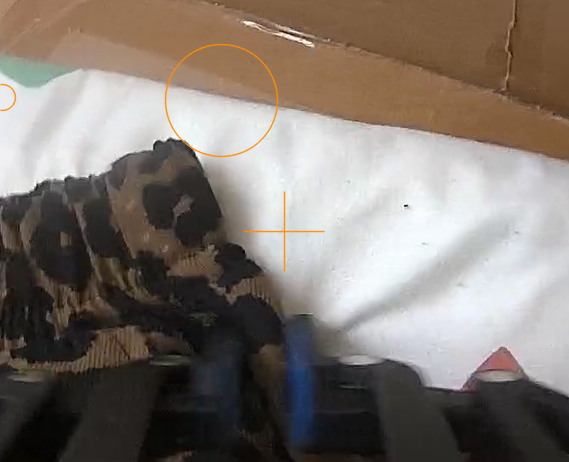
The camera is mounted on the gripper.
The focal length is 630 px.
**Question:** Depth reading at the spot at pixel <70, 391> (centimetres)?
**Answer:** 8.6 cm

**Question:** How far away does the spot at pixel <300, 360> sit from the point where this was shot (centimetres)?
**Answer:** 10.7 cm

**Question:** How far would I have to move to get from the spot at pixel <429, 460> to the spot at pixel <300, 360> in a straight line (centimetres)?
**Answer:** 4.1 cm

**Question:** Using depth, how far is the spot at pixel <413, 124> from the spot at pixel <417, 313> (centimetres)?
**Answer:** 6.6 cm

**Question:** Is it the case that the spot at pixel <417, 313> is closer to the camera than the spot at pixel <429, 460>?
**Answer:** No

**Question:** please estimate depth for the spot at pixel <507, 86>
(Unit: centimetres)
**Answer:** 18.6 cm

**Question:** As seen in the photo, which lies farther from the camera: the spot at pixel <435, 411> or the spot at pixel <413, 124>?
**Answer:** The spot at pixel <413, 124>

